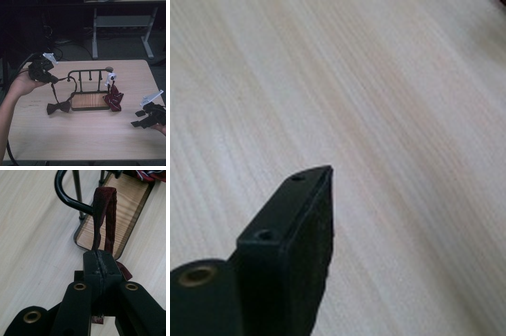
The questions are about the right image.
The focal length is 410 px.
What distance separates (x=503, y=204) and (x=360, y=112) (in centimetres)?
7.3

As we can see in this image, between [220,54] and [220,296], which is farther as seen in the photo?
[220,54]

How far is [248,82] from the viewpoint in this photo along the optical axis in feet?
0.670

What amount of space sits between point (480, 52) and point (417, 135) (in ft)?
0.156

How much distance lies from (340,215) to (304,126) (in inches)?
1.75

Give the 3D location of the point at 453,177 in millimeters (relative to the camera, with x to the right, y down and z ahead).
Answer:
(48, 4, 165)

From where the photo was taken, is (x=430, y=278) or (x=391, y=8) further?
(x=391, y=8)

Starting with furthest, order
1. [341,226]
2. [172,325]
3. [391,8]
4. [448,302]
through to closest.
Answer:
[391,8], [341,226], [448,302], [172,325]

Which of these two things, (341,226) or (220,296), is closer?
(220,296)

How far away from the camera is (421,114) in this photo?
17.6 centimetres

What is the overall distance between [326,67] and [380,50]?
26mm

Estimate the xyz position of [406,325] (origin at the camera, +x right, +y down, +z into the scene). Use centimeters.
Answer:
(2.6, 6.0, 15.5)

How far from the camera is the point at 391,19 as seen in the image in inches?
7.55

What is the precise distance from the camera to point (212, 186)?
195 millimetres

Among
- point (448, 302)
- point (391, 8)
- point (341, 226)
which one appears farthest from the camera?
point (391, 8)

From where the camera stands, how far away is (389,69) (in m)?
0.186

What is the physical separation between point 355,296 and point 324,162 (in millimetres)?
58

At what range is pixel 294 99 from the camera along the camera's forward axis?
195 millimetres

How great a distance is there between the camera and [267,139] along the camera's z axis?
0.635 feet

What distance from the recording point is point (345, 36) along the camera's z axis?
19.6 cm

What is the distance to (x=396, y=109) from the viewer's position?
0.589 ft

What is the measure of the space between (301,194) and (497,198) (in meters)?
0.099

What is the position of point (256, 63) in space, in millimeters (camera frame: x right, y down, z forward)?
(-38, -50, 206)
